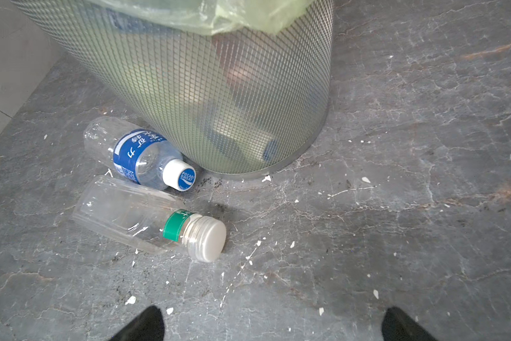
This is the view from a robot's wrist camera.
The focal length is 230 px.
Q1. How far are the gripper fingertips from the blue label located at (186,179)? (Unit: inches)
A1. 7.9 in

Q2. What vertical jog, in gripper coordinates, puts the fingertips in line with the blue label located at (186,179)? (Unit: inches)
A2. 0.9 in down

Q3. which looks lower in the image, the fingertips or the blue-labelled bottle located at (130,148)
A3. the fingertips

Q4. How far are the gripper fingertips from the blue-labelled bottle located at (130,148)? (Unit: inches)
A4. 9.7 in

